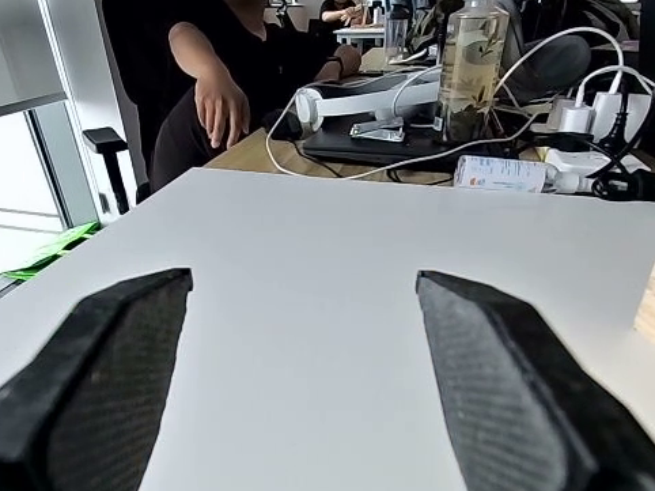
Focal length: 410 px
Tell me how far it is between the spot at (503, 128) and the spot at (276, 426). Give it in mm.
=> Estimated: 577 millimeters.
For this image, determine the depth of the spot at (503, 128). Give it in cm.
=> It's roughly 63.4 centimeters from the lens.
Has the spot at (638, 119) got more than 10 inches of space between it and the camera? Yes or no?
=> Yes.
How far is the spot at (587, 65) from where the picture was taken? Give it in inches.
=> Maybe 24.4 inches.
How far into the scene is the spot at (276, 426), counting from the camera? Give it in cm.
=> Somewhere near 20.8 centimeters.
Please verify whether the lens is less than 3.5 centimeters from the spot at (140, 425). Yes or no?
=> No.
